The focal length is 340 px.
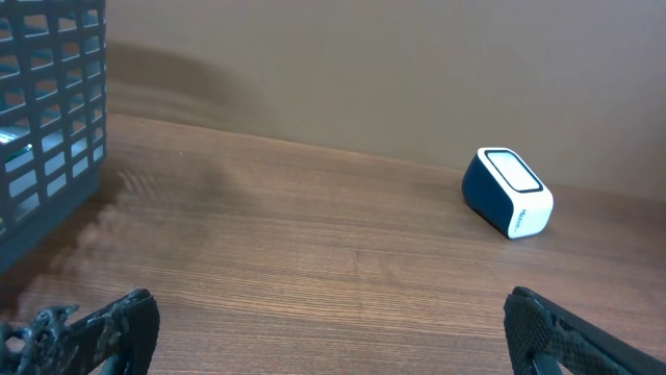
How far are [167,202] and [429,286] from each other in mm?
306

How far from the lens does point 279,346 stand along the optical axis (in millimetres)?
262

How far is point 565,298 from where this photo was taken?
0.383 m

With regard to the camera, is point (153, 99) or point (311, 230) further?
point (153, 99)

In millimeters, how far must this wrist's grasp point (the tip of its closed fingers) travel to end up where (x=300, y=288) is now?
232

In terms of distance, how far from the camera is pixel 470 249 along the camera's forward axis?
42.8 centimetres

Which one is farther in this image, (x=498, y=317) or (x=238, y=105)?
(x=238, y=105)

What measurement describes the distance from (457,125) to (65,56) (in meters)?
0.562

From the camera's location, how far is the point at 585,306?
0.378 meters

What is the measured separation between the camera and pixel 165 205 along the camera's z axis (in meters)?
0.380

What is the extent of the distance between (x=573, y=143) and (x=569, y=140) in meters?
0.012

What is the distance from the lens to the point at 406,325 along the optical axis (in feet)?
1.000

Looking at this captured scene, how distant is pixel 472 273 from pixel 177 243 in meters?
0.323

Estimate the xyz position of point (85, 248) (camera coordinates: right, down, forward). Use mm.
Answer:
(-227, 55, 305)

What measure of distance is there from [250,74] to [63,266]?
0.386 m

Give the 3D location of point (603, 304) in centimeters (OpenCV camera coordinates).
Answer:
(31.0, 13.5, 38.6)

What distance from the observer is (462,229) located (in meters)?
0.467

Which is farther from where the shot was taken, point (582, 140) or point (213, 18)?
point (582, 140)

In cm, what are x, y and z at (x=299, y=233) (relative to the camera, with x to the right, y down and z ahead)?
(-4.0, 5.3, 38.6)

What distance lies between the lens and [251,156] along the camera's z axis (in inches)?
20.70

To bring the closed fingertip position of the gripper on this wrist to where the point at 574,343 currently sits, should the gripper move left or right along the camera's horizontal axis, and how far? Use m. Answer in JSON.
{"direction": "right", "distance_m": 0.050}

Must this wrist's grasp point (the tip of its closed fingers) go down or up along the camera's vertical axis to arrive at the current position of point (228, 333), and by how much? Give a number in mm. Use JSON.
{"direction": "down", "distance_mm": 80}

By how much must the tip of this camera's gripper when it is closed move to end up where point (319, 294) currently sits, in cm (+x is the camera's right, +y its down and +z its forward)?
(-1.3, 6.6, 22.1)

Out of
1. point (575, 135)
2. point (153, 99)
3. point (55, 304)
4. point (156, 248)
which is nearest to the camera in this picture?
point (55, 304)

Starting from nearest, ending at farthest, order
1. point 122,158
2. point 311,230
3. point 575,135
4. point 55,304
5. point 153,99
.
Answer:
point 55,304, point 311,230, point 122,158, point 153,99, point 575,135

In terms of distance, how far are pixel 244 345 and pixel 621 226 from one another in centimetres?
65.4

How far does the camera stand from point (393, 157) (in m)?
0.637
